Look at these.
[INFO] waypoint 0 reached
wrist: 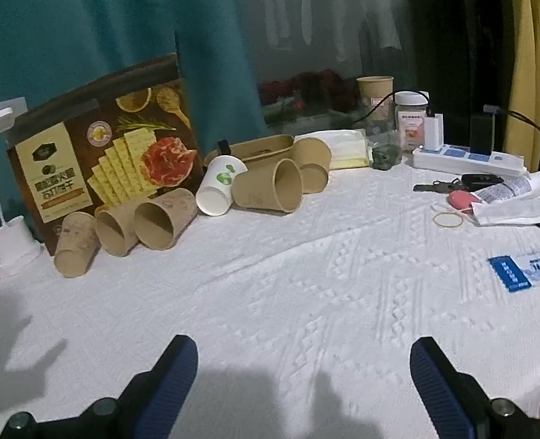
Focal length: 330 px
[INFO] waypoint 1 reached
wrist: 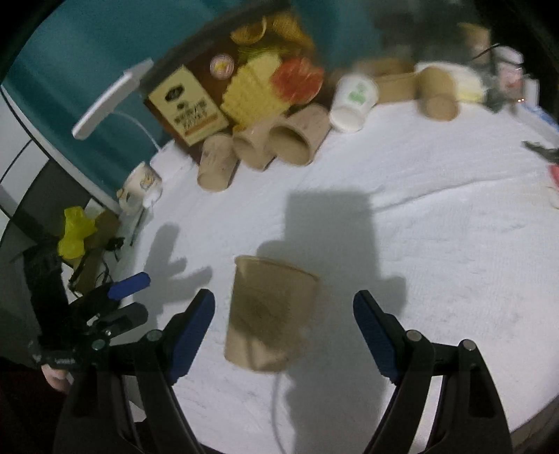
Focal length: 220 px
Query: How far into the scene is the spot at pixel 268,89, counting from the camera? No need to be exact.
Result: About 12 inches.
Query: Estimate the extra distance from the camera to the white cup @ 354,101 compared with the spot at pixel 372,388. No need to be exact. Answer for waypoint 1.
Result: About 5 inches.
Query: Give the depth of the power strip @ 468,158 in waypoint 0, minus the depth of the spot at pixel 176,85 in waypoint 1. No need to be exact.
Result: 7 inches.
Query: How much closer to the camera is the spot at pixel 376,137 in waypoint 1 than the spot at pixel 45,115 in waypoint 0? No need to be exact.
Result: 6 inches.
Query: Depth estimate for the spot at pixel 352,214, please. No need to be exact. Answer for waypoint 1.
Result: About 9 inches.
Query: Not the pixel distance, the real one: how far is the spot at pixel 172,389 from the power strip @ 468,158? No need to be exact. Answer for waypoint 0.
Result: About 21 inches.
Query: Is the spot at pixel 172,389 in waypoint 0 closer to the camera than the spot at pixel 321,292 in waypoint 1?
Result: Yes.
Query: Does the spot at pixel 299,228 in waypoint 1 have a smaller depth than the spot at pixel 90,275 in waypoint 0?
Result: Yes.
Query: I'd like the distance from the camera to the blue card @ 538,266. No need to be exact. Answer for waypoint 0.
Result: About 10 inches.
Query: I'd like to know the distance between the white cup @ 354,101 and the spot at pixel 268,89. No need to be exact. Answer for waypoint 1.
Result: About 6 inches.
